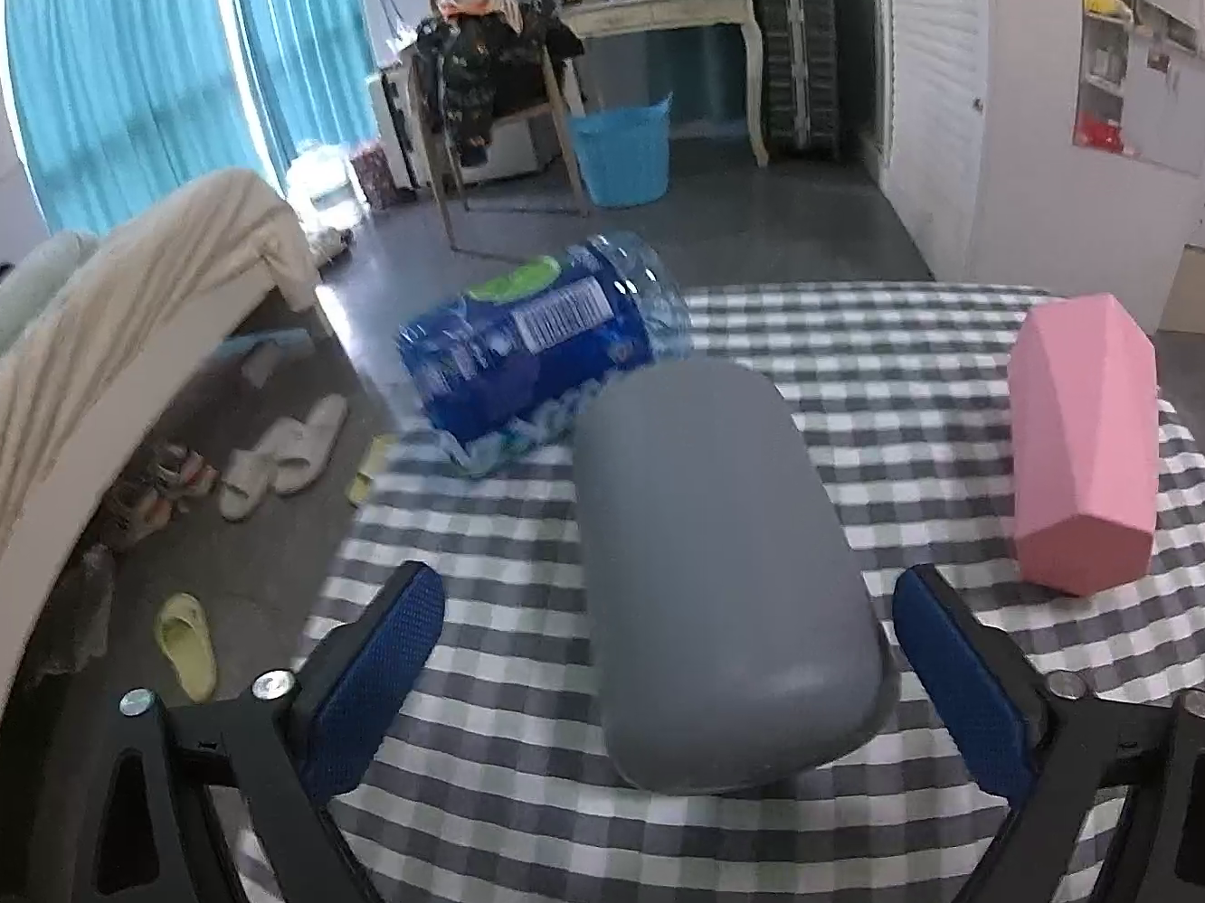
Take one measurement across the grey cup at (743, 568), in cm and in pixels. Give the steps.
Physical size ~ 6.2 cm
Edges: (584, 591), (851, 553)
Apparent size = sqrt((851 - 584)**2 + (591 - 553)**2) = 270 px
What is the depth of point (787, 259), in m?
1.381
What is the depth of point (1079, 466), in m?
0.132
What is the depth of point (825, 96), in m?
1.768
